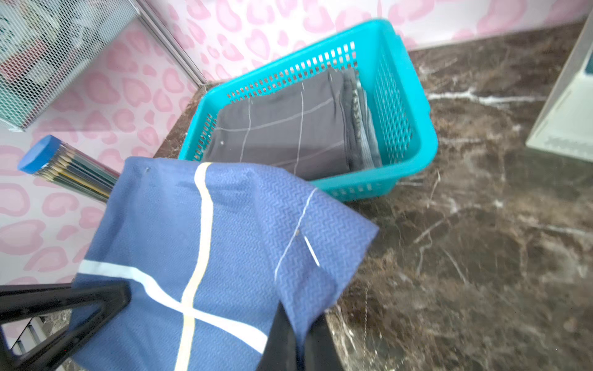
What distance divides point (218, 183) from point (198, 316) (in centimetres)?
8.6

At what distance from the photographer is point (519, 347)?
185 mm

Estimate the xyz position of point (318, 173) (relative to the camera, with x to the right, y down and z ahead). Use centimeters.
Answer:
(3.0, -1.5, 25.7)

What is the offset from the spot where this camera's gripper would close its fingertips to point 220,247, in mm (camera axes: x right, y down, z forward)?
(-52, -11, 52)

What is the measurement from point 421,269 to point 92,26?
2.338 ft

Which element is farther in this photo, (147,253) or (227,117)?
(227,117)

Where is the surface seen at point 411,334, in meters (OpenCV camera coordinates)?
(0.123, 0.145, 0.217)

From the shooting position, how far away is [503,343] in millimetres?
190

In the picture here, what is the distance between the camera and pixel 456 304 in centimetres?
21.4

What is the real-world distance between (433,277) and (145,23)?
33.41 inches

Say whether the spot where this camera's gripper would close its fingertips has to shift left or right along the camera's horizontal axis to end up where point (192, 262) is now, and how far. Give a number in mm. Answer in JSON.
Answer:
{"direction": "left", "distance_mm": 75}

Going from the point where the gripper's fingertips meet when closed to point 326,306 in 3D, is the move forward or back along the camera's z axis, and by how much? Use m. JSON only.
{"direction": "back", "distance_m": 0.018}

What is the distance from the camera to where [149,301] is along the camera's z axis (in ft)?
0.51

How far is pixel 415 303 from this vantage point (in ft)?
0.75

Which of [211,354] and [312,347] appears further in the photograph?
[211,354]

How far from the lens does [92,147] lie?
53.5 centimetres

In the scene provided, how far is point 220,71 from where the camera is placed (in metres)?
0.68

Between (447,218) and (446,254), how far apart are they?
0.04m

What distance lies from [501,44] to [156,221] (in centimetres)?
52.9

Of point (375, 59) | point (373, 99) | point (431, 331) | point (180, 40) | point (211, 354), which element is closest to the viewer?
point (211, 354)

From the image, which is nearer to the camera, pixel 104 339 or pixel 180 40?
pixel 104 339

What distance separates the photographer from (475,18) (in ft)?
1.20

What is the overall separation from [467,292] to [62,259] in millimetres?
813

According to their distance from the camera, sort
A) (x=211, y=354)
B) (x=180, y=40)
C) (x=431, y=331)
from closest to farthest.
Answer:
(x=211, y=354) → (x=431, y=331) → (x=180, y=40)

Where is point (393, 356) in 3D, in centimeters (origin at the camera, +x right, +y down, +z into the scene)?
(10.3, 16.4, 21.5)

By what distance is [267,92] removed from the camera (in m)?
0.40

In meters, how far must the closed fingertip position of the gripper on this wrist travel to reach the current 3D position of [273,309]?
0.03
